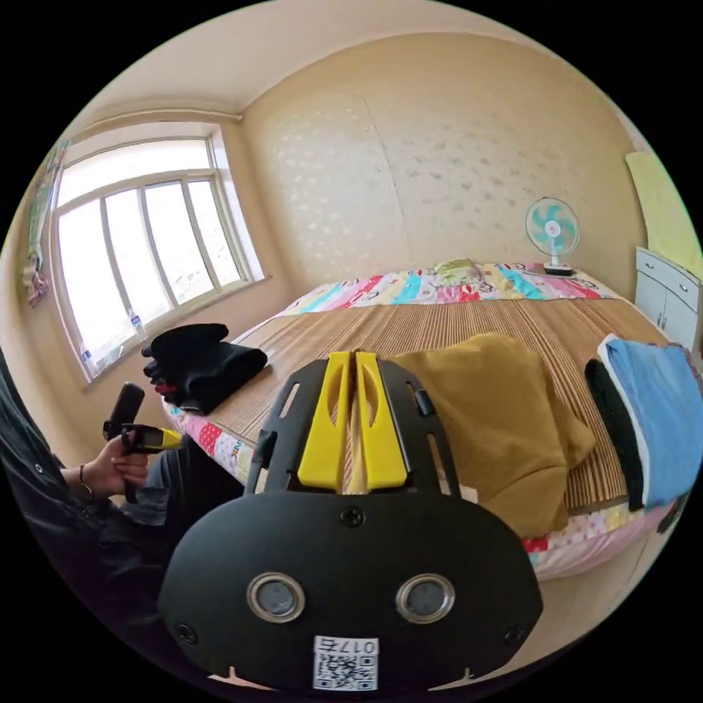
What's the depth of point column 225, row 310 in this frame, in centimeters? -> ~165.2 cm.
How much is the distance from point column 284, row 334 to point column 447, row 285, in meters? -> ~0.946 m.
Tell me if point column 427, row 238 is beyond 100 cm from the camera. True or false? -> True.
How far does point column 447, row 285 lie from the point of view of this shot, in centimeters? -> ~104.9 cm.
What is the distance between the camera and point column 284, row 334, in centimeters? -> ~106.0 cm.
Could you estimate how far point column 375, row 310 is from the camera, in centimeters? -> ~98.2 cm.
